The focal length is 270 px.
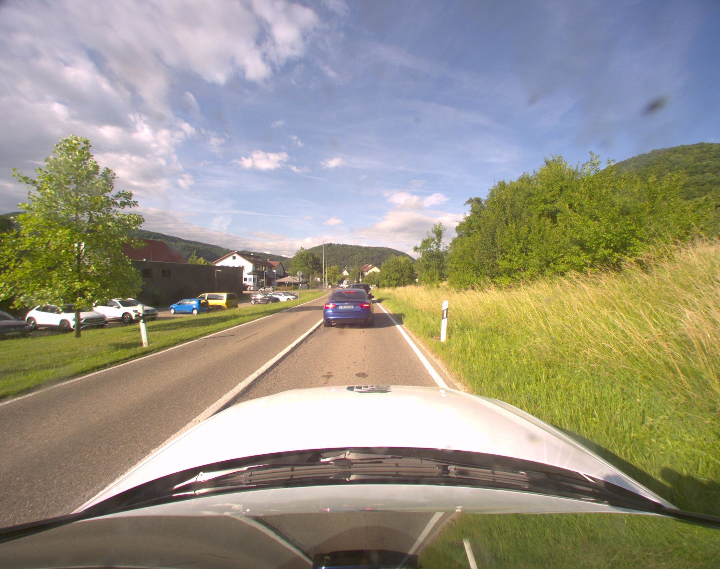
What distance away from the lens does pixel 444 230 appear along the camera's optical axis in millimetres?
25579

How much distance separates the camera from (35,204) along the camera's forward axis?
944 cm

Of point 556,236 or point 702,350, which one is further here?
point 556,236

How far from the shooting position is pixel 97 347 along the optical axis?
8.03m

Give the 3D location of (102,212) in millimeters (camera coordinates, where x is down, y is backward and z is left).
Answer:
(-2758, -10648, 10372)

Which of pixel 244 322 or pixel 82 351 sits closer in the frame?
pixel 82 351

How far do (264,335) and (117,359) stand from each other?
328cm

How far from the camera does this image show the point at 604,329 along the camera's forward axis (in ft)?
14.3

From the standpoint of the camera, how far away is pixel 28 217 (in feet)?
34.0

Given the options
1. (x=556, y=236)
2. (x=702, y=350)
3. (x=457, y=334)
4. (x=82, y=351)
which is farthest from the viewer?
(x=556, y=236)

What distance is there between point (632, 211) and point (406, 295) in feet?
57.2

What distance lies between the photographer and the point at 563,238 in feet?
32.3

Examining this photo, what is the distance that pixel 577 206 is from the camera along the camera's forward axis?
8.64 metres

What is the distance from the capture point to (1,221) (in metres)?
47.9

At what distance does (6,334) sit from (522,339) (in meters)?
22.1

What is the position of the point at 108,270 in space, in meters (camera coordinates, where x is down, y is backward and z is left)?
(-0.48, -10.58, 10.07)

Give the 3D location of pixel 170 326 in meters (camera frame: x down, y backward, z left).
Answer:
(1.97, -12.24, 8.82)

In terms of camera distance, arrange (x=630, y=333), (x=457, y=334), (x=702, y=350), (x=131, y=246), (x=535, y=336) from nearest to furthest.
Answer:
(x=702, y=350)
(x=630, y=333)
(x=535, y=336)
(x=457, y=334)
(x=131, y=246)

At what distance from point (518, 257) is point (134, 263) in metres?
16.4

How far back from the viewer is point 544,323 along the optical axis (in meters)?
5.78

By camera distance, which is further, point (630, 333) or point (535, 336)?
point (535, 336)

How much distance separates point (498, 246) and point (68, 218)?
19375mm

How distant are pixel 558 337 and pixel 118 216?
48.8 ft
